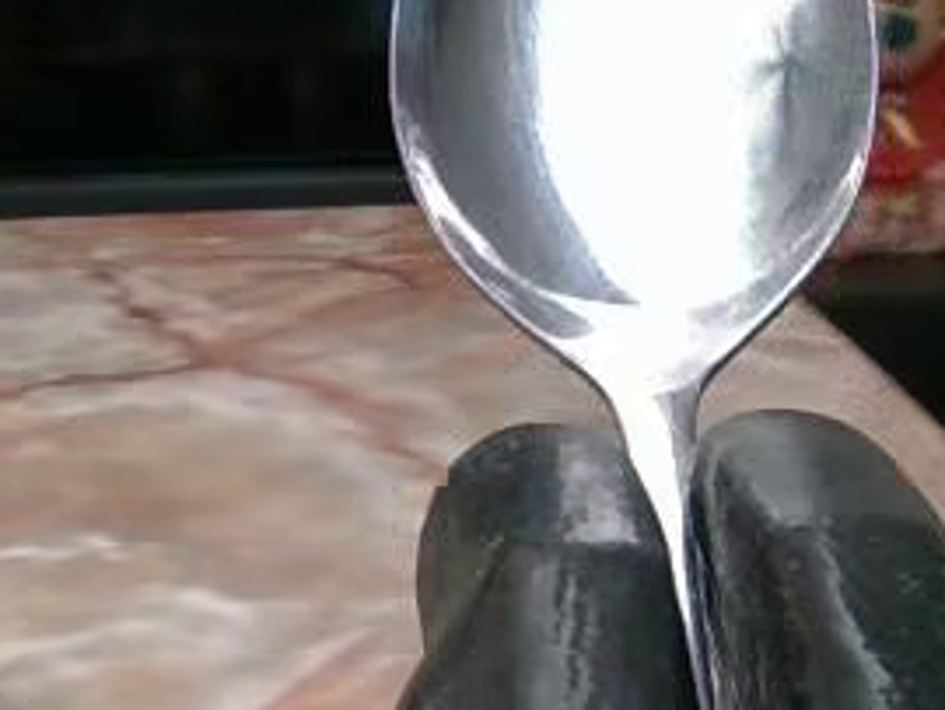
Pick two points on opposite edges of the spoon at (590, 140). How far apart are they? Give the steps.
Real size: about 4.1 cm
Edges: (390, 60), (835, 238)
Size in the image = sqrt((835 - 390)^2 + (238 - 60)^2) = 479 px
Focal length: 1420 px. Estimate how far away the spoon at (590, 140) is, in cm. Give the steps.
Depth = focal length * real size / size in the image = 1420 * 4.1 / 479 = 12.2 cm
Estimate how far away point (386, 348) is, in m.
0.645
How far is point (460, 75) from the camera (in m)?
0.119
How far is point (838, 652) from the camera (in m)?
0.067
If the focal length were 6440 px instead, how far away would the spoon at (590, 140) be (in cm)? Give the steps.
Depth = focal length * real size / size in the image = 6440 * 4.1 / 479 = 55.1 cm
